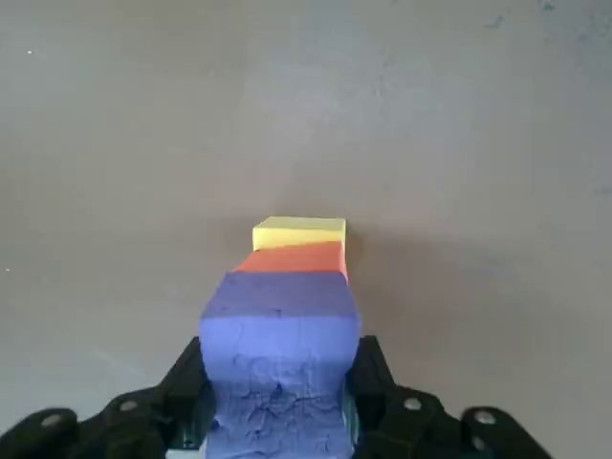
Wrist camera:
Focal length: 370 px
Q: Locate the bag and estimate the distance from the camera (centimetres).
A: No bag in view, so I can't say.
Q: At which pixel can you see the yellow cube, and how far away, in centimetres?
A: (298, 230), 25.0 cm
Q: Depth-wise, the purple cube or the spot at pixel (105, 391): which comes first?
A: Should be the purple cube.
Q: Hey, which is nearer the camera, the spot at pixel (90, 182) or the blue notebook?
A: I can't spot any blue notebook.
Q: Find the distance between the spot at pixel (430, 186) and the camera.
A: About 28.7 cm.
